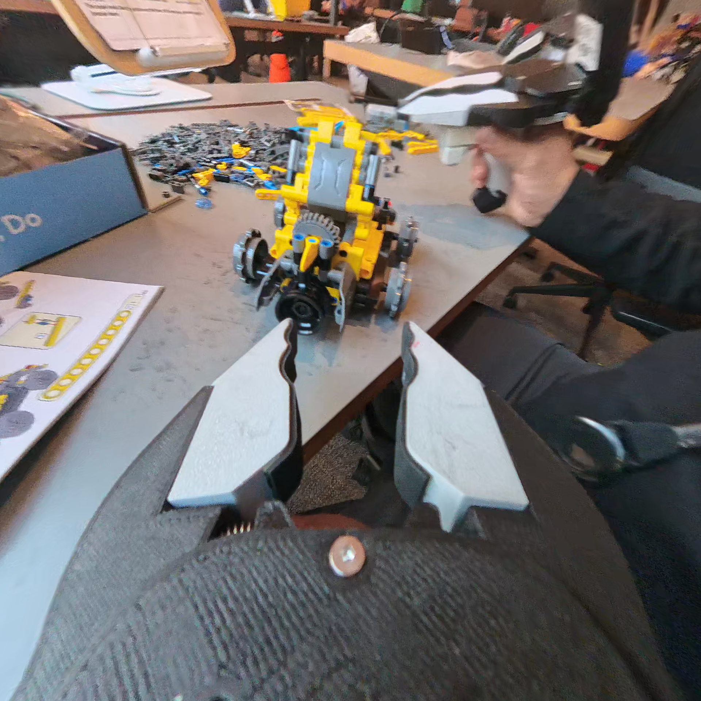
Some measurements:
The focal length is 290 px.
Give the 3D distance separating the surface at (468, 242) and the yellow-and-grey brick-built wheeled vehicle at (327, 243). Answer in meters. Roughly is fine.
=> Straight line: 0.22 meters.
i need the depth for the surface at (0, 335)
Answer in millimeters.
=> It's roughly 172 millimeters from the lens.
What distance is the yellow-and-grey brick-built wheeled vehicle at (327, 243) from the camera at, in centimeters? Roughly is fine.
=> About 17 centimeters from the camera.
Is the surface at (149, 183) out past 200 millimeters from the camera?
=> yes
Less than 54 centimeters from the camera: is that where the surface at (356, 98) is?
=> no
